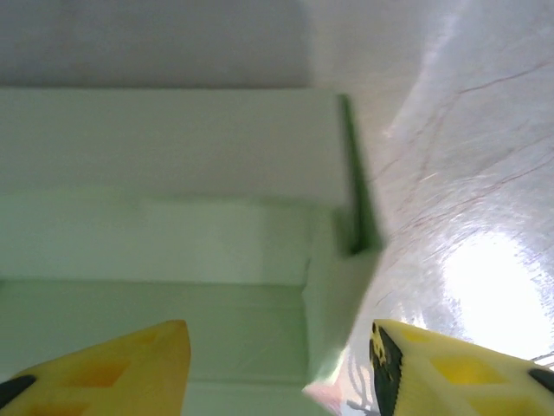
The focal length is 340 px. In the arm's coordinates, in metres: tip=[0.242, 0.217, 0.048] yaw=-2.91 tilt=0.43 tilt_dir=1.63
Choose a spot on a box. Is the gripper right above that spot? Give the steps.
Box: pixel (212, 210)
Where the gripper would land: (285, 231)
Offset right in the picture ≈ -0.023 m
Offset up in the picture ≈ 0.011 m
Picture right, in the arm's axes = (cos(yaw), sin(yaw)) = (cos(-2.91), sin(-2.91)) = (-0.973, -0.230)
Picture up, in the arm's axes = (-sin(yaw), cos(yaw)) = (0.230, -0.973)
Move = offset right × picture right + offset up × picture up = -0.023 × (-0.973, -0.230) + 0.011 × (0.230, -0.973) = (0.025, -0.005) m
Target = tip + move = (0.242, 0.217) + (0.025, -0.005) = (0.267, 0.212) m
Distance to move = √(0.025² + (-0.005)²) = 0.025 m
Lined up (within 0.02 m)? 0.025 ≥ 0.02, so no
